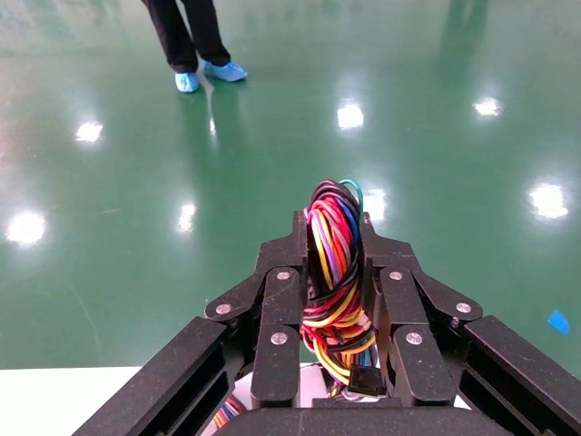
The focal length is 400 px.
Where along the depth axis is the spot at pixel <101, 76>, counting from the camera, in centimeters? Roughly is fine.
236 cm

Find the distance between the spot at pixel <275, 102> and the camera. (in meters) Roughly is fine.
2.14 m

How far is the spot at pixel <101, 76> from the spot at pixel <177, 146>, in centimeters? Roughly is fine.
89 cm

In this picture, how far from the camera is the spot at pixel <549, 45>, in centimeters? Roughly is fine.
250 cm

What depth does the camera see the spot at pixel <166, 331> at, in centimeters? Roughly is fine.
128 cm

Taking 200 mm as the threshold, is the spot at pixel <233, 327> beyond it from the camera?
no

